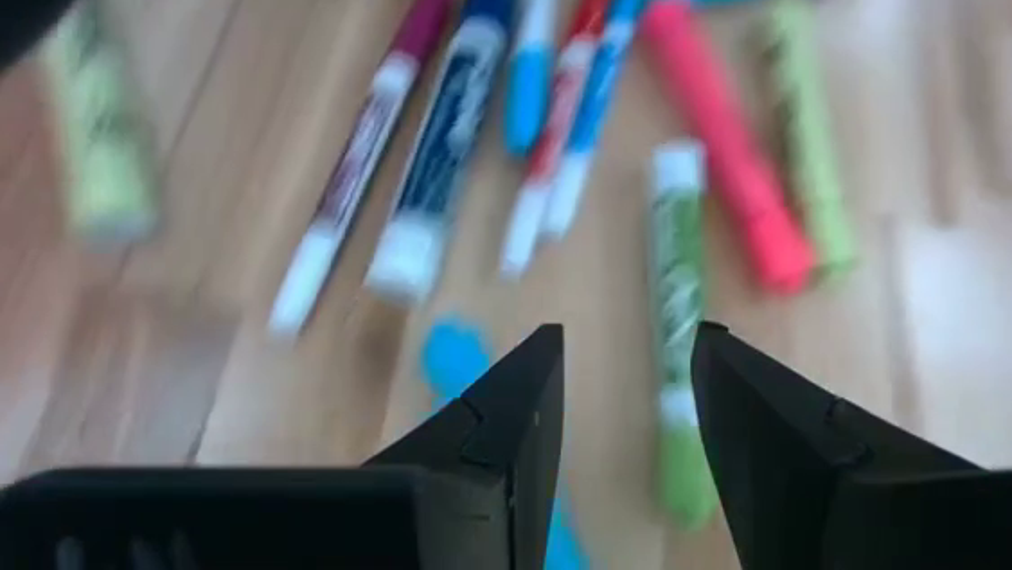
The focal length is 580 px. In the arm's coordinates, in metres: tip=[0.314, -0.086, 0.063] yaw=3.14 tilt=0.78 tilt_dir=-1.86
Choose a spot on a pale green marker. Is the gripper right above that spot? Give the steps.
Pale green marker: at (689, 491)
Going straight down, the gripper lands at: (545, 406)
Gap right in the picture ≈ 0.040 m
Gap up in the picture ≈ -0.024 m
Picture right, in the arm's axes = (cos(yaw), sin(yaw)) = (cos(3.14), sin(3.14)) = (-1.000, 0.002)
Picture up, in the arm's axes = (-sin(yaw), cos(yaw)) = (-0.002, -1.000)
Move = gap right * picture right + gap up * picture up = 0.040 * (-1.000, 0.002) + (-0.024) * (-0.002, -1.000) = (-0.040, 0.024) m
Target = tip + move = (0.314, -0.086) + (-0.040, 0.024) = (0.274, -0.062) m
Distance to move = sqrt((-0.040)^2 + 0.024^2) = 0.047 m
Lined up (within 0.02 m)? 0.047 >= 0.02, so no
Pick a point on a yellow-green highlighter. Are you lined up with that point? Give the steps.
Yellow-green highlighter: at (784, 29)
Going straight down, the gripper lands at: (545, 406)
Gap right in the picture ≈ 0.094 m
Gap up in the picture ≈ 0.152 m
Picture right, in the arm's axes = (cos(yaw), sin(yaw)) = (cos(3.14), sin(3.14)) = (-1.000, 0.002)
Picture up, in the arm's axes = (-sin(yaw), cos(yaw)) = (-0.002, -1.000)
Move = gap right * picture right + gap up * picture up = 0.094 * (-1.000, 0.002) + 0.152 * (-0.002, -1.000) = (-0.094, -0.152) m
Target = tip + move = (0.314, -0.086) + (-0.094, -0.152) = (0.220, -0.238) m
Distance to move = sqrt((-0.094)^2 + (-0.152)^2) = 0.179 m
Lined up (within 0.02 m)? 0.179 >= 0.02, so no
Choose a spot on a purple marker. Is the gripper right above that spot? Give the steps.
Purple marker: at (425, 22)
Going straight down, the gripper lands at: (545, 406)
Gap right in the picture ≈ -0.048 m
Gap up in the picture ≈ 0.123 m
Picture right, in the arm's axes = (cos(yaw), sin(yaw)) = (cos(3.14), sin(3.14)) = (-1.000, 0.002)
Picture up, in the arm's axes = (-sin(yaw), cos(yaw)) = (-0.002, -1.000)
Move = gap right * picture right + gap up * picture up = -0.048 * (-1.000, 0.002) + 0.123 * (-0.002, -1.000) = (0.048, -0.123) m
Target = tip + move = (0.314, -0.086) + (0.048, -0.123) = (0.362, -0.209) m
Distance to move = sqrt(0.048^2 + (-0.123)^2) = 0.132 m
Lined up (within 0.02 m)? 0.132 >= 0.02, so no
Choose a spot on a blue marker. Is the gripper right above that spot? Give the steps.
Blue marker: at (630, 0)
Going straight down, the gripper lands at: (545, 406)
Gap right in the picture ≈ 0.026 m
Gap up in the picture ≈ 0.151 m
Picture right, in the arm's axes = (cos(yaw), sin(yaw)) = (cos(3.14), sin(3.14)) = (-1.000, 0.002)
Picture up, in the arm's axes = (-sin(yaw), cos(yaw)) = (-0.002, -1.000)
Move = gap right * picture right + gap up * picture up = 0.026 * (-1.000, 0.002) + 0.151 * (-0.002, -1.000) = (-0.026, -0.151) m
Target = tip + move = (0.314, -0.086) + (-0.026, -0.151) = (0.288, -0.237) m
Distance to move = sqrt((-0.026)^2 + (-0.151)^2) = 0.153 m
Lined up (within 0.02 m)? 0.153 >= 0.02, so no
